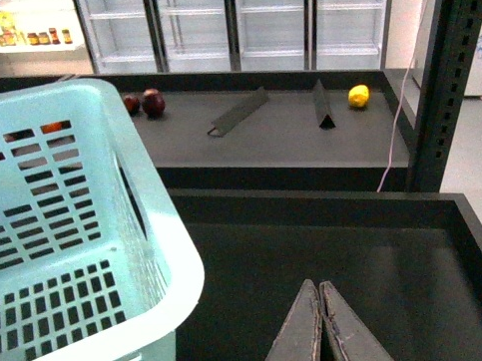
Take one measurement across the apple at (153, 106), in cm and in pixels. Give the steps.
Real size ≈ 9.2 cm
Edge pixels: (153, 89), (153, 118)
Size in the image = 118 - 89 = 29 px
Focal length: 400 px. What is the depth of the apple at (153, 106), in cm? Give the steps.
Distance = focal length · real size / size in the image = 400 · 9.2 / 29 = 126.9 cm
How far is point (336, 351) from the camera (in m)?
0.075
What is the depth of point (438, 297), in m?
0.646
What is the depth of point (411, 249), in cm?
74.2
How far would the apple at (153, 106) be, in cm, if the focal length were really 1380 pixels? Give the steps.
Distance = focal length · real size / size in the image = 1380 · 9.2 / 29 = 437.8 cm
